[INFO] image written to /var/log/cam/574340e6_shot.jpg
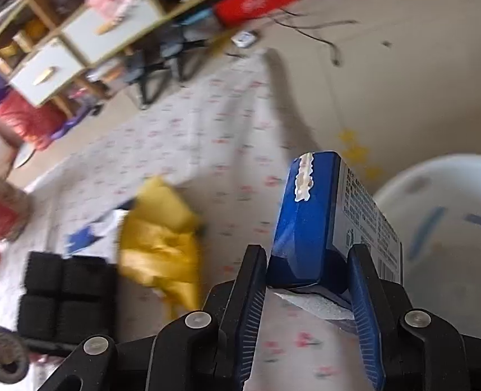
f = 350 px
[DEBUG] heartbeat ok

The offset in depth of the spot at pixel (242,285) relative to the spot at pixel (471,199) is -0.18m.
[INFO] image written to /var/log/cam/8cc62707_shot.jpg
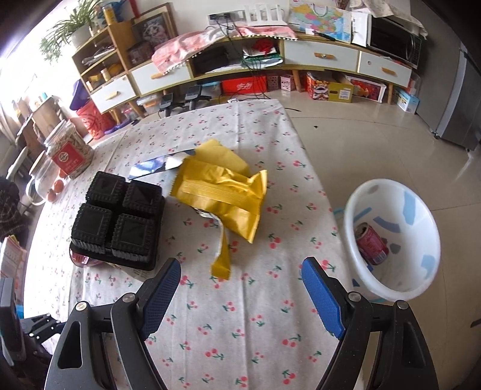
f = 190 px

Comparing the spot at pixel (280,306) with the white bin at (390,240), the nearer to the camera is the spot at pixel (280,306).
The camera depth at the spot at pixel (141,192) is 0.21m.
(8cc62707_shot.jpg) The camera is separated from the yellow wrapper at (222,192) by 0.20m.
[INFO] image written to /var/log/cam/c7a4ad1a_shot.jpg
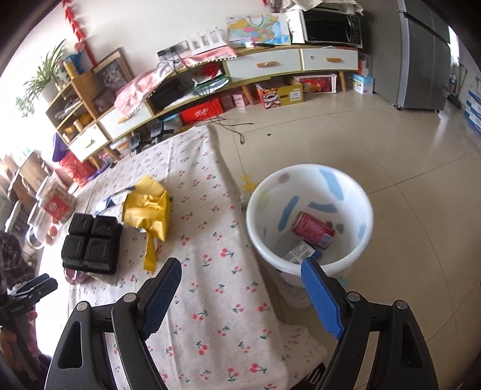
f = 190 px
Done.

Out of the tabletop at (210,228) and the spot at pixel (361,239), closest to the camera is the spot at pixel (361,239).
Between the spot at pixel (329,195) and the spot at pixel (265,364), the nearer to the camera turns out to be the spot at pixel (265,364).
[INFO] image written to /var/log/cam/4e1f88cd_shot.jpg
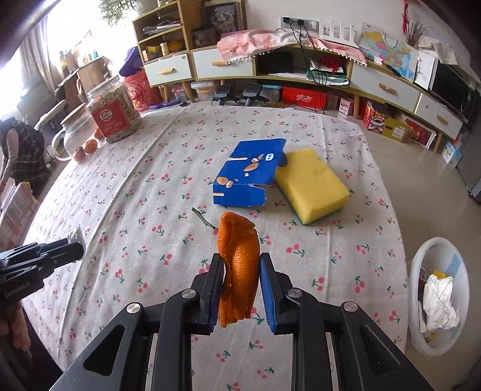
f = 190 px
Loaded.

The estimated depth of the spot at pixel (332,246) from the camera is 0.17m.
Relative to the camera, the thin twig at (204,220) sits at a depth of 0.21m.
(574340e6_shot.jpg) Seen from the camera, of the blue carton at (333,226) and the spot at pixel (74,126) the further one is the spot at pixel (74,126).
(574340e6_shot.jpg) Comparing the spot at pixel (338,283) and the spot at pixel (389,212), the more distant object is the spot at pixel (389,212).
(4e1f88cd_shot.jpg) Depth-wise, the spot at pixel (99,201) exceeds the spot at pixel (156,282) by 0.07m.
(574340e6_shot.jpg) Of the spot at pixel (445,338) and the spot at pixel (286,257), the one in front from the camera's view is the spot at pixel (445,338).
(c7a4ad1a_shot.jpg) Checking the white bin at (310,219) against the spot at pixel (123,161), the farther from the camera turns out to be the spot at pixel (123,161).
